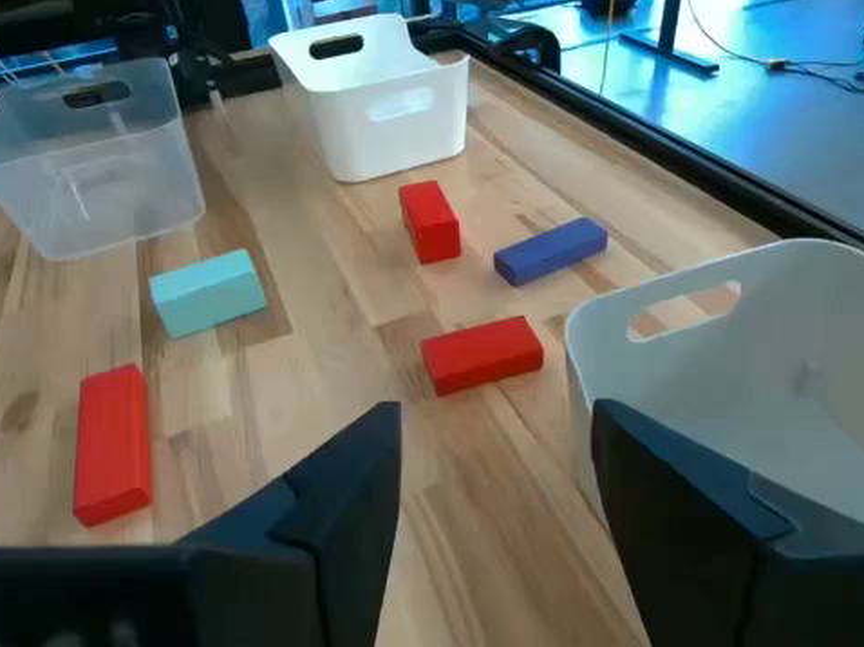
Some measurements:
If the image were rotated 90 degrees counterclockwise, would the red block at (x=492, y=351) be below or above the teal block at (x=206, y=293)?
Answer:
above
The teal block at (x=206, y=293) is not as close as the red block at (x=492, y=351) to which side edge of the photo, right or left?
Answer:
right
